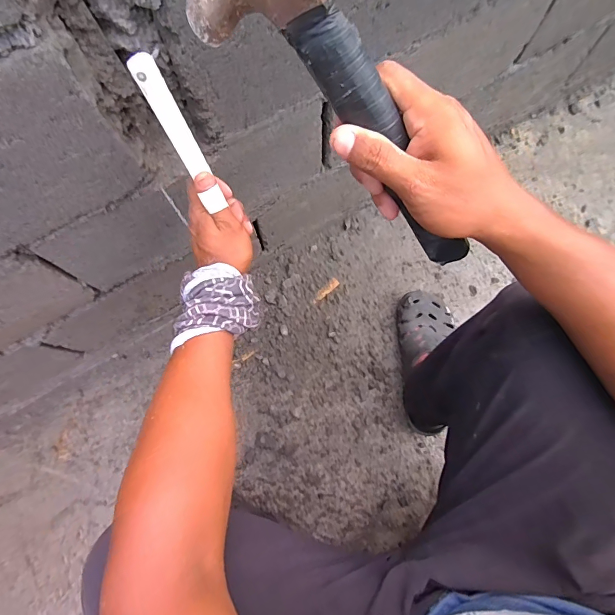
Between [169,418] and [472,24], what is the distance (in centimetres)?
62.3

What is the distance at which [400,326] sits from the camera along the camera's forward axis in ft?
2.827

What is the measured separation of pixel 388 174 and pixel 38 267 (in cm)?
45.6

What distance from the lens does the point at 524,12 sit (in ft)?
1.894

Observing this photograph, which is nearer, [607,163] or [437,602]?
[437,602]

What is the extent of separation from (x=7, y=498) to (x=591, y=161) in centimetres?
151.3

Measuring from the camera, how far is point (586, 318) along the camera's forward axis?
0.981ft

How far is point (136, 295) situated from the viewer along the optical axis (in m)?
0.694

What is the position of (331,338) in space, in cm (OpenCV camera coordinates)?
(5.1, 6.3, 88.2)

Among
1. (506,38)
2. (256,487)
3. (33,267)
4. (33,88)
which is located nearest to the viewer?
(33,88)

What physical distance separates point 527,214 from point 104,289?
1.921 feet

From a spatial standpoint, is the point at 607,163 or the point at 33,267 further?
the point at 607,163

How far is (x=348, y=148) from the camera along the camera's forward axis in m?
0.251

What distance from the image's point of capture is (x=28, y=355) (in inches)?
26.56

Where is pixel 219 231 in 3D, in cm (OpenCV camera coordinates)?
(-9.4, -8.1, 41.2)

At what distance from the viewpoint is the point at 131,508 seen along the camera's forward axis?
0.283m

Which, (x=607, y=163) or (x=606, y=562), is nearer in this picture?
(x=606, y=562)

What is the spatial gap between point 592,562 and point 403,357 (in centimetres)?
49.4

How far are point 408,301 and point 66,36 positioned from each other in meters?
0.711

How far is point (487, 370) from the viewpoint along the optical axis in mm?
419

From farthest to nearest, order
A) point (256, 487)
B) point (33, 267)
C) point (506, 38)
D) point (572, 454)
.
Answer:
point (256, 487) → point (506, 38) → point (33, 267) → point (572, 454)

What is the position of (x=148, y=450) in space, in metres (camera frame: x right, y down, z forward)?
(-0.122, 0.108, 0.311)

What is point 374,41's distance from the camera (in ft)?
1.484
